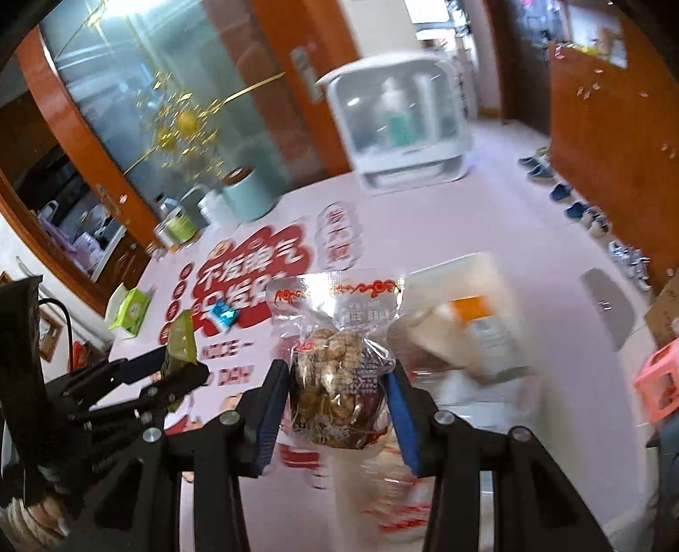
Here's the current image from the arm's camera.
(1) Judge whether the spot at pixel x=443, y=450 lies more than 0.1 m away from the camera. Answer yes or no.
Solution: no
